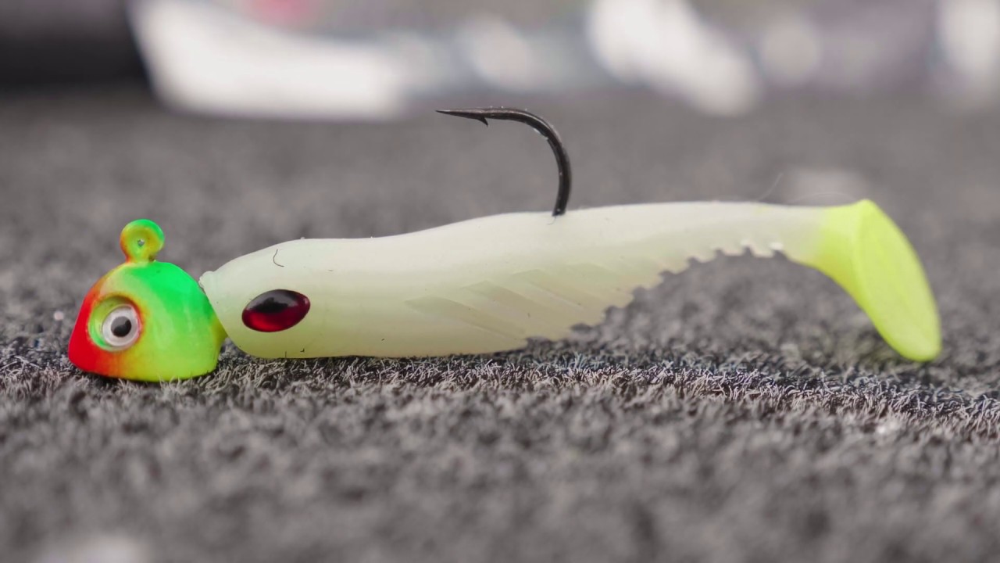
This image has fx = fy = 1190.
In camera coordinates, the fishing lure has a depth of 0.128 m.
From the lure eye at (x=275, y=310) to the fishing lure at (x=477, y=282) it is 0.022 m.
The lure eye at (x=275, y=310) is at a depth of 0.124 m.
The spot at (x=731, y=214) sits 0.133 m from the camera.
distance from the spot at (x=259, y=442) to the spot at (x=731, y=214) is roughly 0.057 m
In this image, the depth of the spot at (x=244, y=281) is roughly 0.124 m.
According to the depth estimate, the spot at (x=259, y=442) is 0.113 m from the camera.
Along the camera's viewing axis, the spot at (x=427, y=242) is 0.129 m out.
